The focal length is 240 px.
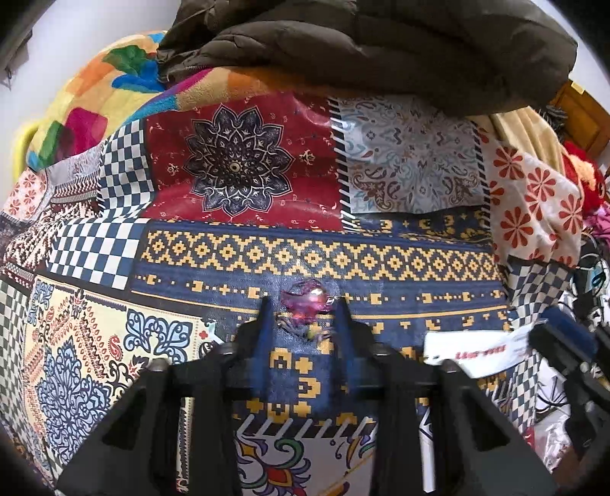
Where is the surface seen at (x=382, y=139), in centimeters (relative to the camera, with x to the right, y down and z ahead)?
(6.7, -9.2, 18.1)

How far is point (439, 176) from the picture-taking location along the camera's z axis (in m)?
0.19

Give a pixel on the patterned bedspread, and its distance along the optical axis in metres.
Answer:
[312, 260], 0.143 metres

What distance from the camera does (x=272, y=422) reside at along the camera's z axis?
0.10 meters

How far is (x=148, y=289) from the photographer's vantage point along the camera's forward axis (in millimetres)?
126

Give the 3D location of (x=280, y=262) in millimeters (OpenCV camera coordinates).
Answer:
(-15, 10, 141)

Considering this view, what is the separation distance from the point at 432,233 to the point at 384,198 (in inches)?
2.33

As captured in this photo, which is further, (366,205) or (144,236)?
(366,205)

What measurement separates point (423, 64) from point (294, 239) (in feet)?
0.58

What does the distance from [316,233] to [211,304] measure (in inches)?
3.14

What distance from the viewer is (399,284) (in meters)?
0.14

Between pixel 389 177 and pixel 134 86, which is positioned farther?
pixel 134 86

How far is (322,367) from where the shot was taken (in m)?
0.11

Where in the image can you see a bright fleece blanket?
(107,99)

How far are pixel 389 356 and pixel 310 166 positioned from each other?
173 mm

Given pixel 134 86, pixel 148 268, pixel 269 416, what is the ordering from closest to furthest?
1. pixel 269 416
2. pixel 148 268
3. pixel 134 86

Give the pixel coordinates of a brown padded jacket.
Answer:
[381, 49]

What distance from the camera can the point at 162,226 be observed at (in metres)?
0.15

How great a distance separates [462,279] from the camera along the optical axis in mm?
141

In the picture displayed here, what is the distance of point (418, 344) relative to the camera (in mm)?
118

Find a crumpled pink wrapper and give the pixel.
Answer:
[308, 302]
